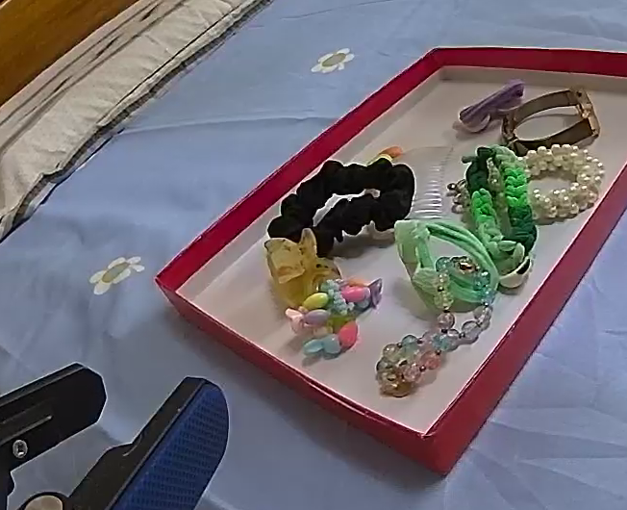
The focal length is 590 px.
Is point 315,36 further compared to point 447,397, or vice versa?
point 315,36

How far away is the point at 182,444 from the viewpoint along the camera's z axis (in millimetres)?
99

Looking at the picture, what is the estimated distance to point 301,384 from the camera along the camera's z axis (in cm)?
24.5

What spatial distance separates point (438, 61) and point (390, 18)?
0.580 ft

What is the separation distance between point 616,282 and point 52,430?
9.00 inches

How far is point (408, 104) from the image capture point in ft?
1.442

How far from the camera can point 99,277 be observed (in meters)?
0.428

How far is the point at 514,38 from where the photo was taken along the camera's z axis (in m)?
0.456

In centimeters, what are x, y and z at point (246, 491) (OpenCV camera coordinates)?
(-3.3, 9.9, 23.9)

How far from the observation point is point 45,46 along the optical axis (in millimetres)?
997

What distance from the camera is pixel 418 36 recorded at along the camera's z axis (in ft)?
1.752

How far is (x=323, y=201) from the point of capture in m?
0.355

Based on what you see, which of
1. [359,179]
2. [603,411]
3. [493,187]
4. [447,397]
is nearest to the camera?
[603,411]

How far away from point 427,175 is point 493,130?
59 mm

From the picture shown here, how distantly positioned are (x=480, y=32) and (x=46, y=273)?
0.438 meters

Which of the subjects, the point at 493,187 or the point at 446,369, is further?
the point at 493,187

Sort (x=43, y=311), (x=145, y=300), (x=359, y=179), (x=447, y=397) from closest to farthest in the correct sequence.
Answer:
1. (x=447, y=397)
2. (x=359, y=179)
3. (x=145, y=300)
4. (x=43, y=311)

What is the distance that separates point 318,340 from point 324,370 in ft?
0.048

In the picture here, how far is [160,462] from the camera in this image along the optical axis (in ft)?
0.299

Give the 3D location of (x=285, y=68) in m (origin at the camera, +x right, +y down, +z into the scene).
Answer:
(-0.036, -0.194, 0.609)

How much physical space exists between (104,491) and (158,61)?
0.756m

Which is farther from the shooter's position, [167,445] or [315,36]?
[315,36]

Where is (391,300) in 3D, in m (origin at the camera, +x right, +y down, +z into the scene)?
(0.039, 0.023, 0.292)
